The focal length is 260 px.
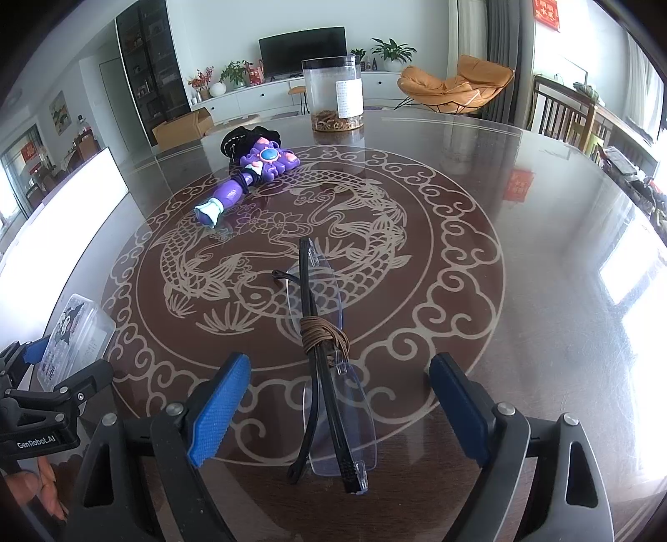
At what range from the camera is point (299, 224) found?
0.20 meters

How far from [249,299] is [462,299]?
0.13 m

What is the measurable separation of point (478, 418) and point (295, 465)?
3.09 inches

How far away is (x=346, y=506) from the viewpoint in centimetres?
8.3

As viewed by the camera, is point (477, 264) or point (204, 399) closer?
point (204, 399)

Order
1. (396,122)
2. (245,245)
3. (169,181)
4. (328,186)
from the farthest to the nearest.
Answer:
(396,122), (169,181), (328,186), (245,245)

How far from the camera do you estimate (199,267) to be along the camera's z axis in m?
0.18

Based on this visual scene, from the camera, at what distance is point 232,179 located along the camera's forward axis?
0.706 ft

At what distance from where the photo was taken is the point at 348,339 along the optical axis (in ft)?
0.44

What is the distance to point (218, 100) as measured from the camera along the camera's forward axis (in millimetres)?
2099

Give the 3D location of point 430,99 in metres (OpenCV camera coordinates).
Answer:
(0.635, -1.280, 1.335)

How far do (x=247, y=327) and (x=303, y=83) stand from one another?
111.18 inches

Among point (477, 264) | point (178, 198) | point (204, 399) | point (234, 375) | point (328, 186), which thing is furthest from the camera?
point (178, 198)

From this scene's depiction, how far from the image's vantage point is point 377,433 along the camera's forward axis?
0.340 feet

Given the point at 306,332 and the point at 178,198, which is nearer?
the point at 306,332

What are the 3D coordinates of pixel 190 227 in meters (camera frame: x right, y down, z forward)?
(-0.143, -0.057, 0.215)

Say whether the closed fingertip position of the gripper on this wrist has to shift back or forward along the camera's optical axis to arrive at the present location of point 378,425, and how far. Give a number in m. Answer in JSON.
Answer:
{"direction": "back", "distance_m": 0.023}

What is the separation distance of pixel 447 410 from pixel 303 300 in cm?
8.1

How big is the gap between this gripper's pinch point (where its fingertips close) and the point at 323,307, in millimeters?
33

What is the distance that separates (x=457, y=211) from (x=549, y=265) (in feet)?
0.30

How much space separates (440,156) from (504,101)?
94.81 inches

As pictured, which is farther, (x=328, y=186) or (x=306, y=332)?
(x=328, y=186)

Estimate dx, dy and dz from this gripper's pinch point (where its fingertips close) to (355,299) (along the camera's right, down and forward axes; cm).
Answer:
(0.9, -2.9, 2.1)

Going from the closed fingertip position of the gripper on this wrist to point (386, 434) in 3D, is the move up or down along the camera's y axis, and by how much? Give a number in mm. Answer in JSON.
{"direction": "down", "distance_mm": 32}

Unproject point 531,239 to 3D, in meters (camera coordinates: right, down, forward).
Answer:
(0.166, -0.040, 0.171)

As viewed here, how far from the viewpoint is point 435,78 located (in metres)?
1.43

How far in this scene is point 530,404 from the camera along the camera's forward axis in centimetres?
9.8
